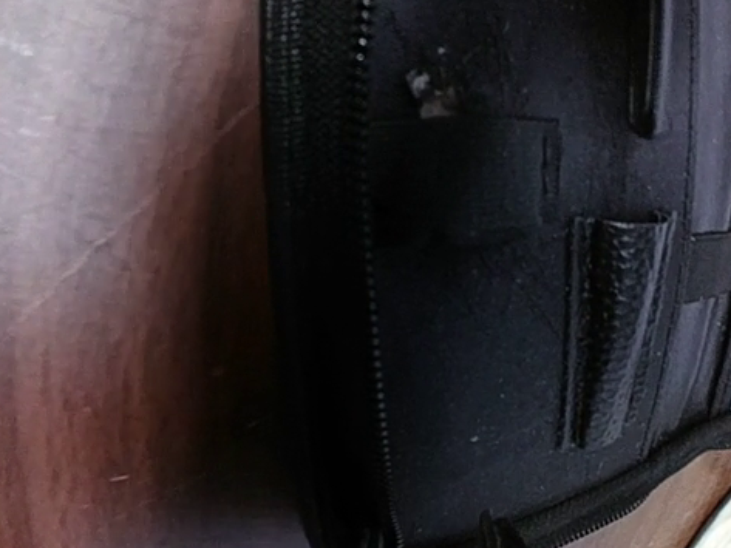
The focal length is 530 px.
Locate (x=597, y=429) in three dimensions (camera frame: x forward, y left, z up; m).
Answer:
(0.112, -0.054, -0.038)

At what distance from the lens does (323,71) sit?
7.0 cm

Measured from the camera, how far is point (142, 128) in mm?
68

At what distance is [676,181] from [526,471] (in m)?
0.075

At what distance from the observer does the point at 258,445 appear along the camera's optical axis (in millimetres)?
88

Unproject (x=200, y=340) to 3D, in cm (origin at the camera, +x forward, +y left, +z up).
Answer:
(8.0, 2.6, -1.0)

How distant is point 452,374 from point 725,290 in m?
0.089

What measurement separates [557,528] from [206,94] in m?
0.126

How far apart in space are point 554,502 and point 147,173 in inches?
4.64

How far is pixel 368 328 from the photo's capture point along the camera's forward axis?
0.271ft

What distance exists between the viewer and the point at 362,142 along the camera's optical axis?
0.073 m

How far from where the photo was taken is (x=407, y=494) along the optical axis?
0.098 meters

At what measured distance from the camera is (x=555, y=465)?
114mm

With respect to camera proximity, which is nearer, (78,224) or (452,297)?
(78,224)

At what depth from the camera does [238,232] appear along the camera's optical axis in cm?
7.7

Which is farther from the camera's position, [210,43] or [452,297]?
[452,297]

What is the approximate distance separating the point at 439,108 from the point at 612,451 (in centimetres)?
9.9

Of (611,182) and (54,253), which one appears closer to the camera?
(54,253)

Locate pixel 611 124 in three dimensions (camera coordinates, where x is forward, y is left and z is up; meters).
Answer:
(0.092, -0.048, 0.030)

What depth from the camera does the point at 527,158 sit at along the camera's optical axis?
8.7 cm

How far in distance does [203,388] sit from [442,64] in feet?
0.211
